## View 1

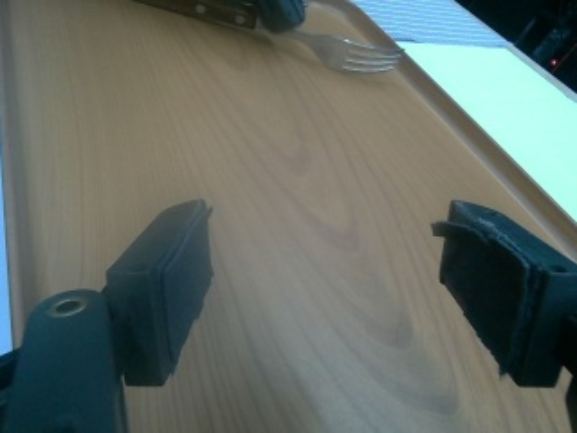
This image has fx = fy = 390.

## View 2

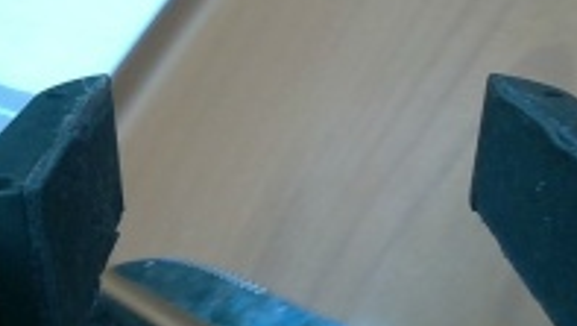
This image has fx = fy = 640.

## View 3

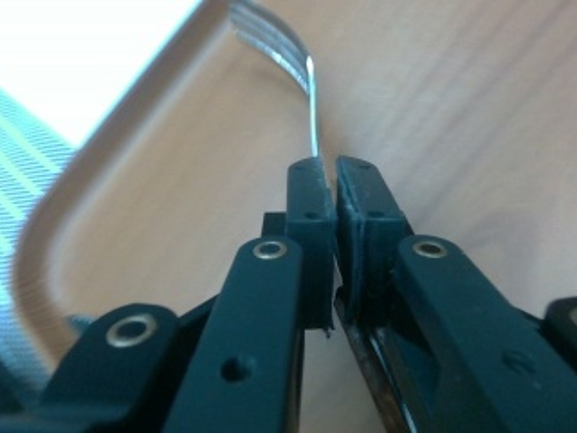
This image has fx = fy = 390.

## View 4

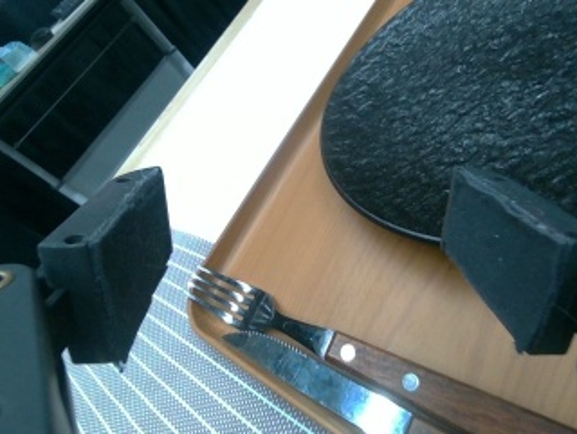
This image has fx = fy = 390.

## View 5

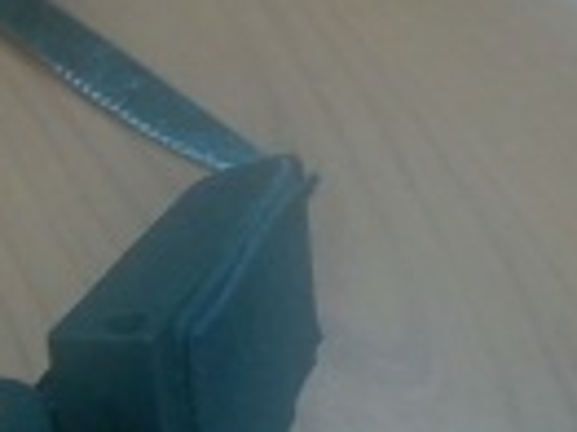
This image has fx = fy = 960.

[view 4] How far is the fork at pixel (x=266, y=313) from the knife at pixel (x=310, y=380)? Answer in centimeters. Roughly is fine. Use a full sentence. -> Taking depth into account, the fork at pixel (x=266, y=313) and the knife at pixel (x=310, y=380) are 5 cm apart.
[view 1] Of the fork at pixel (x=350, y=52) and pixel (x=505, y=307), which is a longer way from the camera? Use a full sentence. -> Between pixel (x=505, y=307) and the fork at pixel (x=350, y=52), the one that lies farther from the camera is the fork at pixel (x=350, y=52).
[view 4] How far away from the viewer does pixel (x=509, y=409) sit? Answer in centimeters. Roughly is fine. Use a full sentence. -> The distance from the camera to pixel (x=509, y=409) is 12 cm.
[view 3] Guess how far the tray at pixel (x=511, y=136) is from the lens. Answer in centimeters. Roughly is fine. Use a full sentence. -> The z-distance from the camera to the tray at pixel (x=511, y=136) is 11 cm.
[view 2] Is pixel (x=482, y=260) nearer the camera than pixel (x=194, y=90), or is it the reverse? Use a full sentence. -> In the depth comparison of pixel (x=482, y=260) and pixel (x=194, y=90), the closer one is pixel (x=482, y=260).
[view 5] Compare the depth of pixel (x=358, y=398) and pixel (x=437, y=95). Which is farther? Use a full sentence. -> Seen from the camera, of pixel (x=358, y=398) and pixel (x=437, y=95) the further one is pixel (x=437, y=95).
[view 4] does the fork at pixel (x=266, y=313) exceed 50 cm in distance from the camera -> No
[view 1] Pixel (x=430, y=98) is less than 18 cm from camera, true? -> No
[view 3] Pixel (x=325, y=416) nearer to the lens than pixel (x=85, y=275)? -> Yes
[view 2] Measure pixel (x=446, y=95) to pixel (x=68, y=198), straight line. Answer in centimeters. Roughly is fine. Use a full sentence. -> The direct distance between pixel (x=446, y=95) and pixel (x=68, y=198) works out to 13 cm.
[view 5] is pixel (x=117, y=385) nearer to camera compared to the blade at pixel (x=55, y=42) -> Yes
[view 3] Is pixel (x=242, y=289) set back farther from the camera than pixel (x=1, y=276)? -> No
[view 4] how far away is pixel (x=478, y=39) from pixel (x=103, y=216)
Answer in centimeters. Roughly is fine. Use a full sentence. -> As the crow flies, pixel (x=103, y=216) to pixel (x=478, y=39) is 23 cm.
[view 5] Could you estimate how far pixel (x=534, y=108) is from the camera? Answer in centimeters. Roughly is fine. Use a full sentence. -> The depth of pixel (x=534, y=108) is 25 cm.
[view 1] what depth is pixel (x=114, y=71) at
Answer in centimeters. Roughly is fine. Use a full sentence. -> Seen from the camera, pixel (x=114, y=71) lies at a depth of 21 cm.
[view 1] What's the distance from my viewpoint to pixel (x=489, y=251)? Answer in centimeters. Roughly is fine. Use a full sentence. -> From the look of it, pixel (x=489, y=251) is 8 cm from the camera.
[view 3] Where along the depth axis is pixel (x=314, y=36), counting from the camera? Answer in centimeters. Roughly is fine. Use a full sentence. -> From the lens, pixel (x=314, y=36) is about 15 cm away.
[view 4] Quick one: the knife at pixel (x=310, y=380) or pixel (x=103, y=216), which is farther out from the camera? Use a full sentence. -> Of the two, pixel (x=103, y=216) and the knife at pixel (x=310, y=380), the farther is the knife at pixel (x=310, y=380).
